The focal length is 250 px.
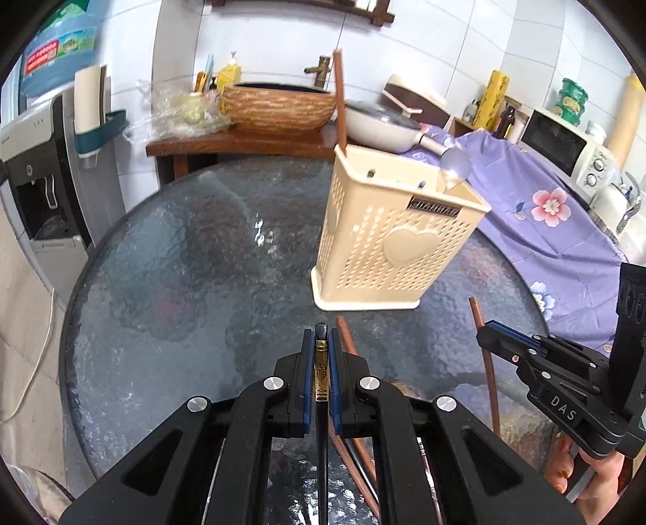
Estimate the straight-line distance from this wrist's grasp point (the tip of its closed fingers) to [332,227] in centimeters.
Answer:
11.2

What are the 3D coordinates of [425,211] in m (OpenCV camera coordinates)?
(0.082, -0.048, 0.182)

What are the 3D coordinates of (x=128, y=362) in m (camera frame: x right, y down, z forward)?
(-0.189, 0.088, 0.174)

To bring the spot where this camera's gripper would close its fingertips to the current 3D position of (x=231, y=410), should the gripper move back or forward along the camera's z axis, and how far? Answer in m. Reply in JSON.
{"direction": "back", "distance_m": 0.066}

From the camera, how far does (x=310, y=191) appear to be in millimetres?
447

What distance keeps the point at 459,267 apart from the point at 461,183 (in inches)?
7.91

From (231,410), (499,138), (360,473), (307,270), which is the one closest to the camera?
(231,410)

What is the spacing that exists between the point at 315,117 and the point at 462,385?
2.430 feet

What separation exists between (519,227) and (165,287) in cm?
92.0

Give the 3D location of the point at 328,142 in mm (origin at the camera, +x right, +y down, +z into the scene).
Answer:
(16, -392, 679)

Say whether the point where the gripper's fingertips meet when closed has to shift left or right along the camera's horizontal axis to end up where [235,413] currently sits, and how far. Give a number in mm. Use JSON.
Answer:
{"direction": "left", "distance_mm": 26}

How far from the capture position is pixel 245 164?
48.5cm

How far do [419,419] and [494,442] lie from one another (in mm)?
27

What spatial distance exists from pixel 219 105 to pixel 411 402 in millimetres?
868

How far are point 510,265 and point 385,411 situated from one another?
546mm

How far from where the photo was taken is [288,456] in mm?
160

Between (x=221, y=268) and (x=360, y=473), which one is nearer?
(x=360, y=473)

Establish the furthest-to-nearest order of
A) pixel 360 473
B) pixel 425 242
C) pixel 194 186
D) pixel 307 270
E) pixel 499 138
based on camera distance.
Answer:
pixel 499 138 > pixel 194 186 > pixel 307 270 > pixel 425 242 > pixel 360 473

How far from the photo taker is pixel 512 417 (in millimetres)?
202

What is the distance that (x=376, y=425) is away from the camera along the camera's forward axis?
6.3cm

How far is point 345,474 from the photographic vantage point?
15.5 centimetres

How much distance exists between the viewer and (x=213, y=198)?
378 mm

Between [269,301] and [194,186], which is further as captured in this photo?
[194,186]

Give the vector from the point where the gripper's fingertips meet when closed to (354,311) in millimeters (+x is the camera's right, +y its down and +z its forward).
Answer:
(36, 9, 146)

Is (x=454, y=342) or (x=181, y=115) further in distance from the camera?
(x=181, y=115)

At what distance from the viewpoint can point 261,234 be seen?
13.30 inches

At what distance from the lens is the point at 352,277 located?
24.0 cm
